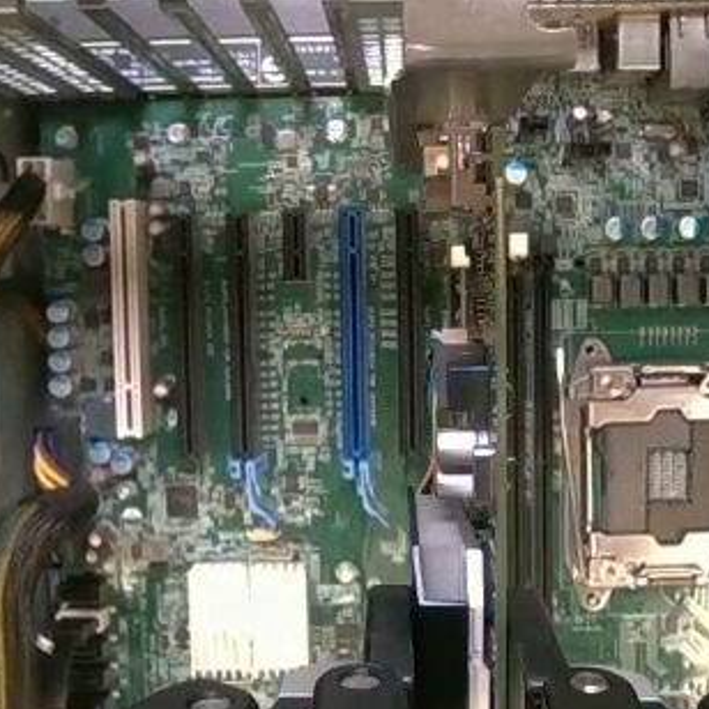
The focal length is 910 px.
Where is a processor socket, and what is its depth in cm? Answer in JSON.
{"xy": [668, 440], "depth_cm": 33.4}
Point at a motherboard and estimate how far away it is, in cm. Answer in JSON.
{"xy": [673, 268], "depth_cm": 33.2}
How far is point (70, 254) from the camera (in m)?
0.33
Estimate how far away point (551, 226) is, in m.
0.33
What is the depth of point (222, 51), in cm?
27.3
